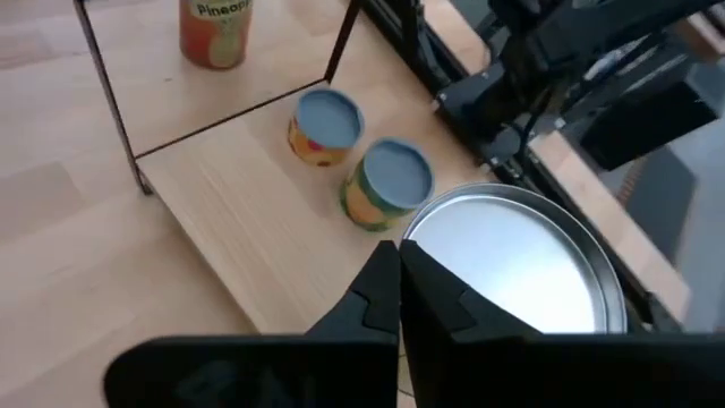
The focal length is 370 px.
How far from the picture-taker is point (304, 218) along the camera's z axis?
30.9 centimetres

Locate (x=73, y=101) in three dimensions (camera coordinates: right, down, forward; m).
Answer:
(-0.249, -0.089, 0.315)

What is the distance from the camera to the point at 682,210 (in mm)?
2140

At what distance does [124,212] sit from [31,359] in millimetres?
113

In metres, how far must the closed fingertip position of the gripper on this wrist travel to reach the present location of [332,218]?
0.213

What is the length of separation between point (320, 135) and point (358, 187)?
5.8 cm

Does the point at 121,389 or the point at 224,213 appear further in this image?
the point at 224,213

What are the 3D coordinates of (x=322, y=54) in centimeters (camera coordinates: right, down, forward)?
(-5.0, -18.4, 45.4)

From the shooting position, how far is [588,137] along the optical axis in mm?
2049

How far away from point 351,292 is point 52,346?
27.9 centimetres

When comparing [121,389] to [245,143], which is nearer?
[121,389]

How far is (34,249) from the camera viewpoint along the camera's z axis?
0.263 metres

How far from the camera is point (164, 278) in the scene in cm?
28.9

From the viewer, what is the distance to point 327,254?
0.999 feet

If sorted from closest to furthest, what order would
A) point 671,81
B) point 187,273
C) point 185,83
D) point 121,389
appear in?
point 121,389 < point 187,273 < point 185,83 < point 671,81

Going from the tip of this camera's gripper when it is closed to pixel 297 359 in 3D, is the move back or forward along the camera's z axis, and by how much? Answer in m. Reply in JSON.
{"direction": "back", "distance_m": 0.075}

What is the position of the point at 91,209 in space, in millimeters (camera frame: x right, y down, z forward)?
(-213, 3, 288)

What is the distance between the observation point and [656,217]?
2004 mm

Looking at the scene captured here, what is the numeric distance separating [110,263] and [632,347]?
32.8cm

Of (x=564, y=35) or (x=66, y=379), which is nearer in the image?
(x=66, y=379)

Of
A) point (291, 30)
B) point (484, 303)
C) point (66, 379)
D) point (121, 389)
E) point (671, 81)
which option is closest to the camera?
point (121, 389)

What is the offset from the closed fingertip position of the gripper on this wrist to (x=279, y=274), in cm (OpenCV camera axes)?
(-7.4, 3.5, 17.2)

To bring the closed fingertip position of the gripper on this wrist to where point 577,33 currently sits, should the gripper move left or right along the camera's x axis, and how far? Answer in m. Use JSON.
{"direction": "right", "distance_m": 0.205}

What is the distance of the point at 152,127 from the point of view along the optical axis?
333 millimetres

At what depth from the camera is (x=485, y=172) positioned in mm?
485

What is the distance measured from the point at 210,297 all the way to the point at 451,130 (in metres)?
0.355

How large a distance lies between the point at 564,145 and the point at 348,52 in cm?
37.3
